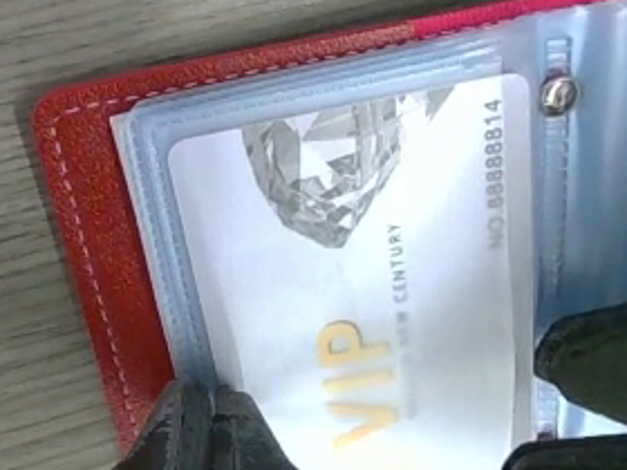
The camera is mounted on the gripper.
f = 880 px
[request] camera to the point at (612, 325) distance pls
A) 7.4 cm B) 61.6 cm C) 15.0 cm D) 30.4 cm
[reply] C
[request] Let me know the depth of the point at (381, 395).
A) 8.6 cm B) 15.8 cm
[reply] B
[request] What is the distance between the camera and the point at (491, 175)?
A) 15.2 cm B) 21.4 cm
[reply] A
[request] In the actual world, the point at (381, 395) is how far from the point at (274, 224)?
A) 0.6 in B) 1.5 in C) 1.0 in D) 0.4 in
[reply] B
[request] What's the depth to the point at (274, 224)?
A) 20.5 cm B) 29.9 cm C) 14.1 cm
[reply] C
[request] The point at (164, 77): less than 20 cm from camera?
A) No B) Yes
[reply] B
